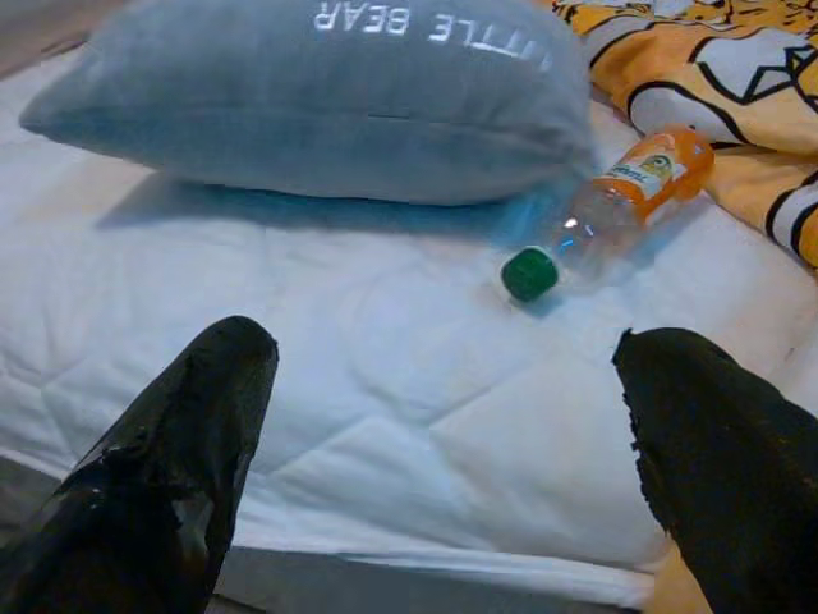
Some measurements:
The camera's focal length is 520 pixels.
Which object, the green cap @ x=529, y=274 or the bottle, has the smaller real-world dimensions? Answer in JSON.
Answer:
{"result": "green cap"}
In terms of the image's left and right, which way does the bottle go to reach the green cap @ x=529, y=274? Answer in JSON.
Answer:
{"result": "left"}
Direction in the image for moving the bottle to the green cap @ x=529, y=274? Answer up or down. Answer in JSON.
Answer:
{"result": "down"}
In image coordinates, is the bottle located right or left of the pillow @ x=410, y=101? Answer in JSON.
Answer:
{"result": "right"}
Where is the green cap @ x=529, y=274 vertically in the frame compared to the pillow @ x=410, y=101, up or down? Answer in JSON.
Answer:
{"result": "down"}
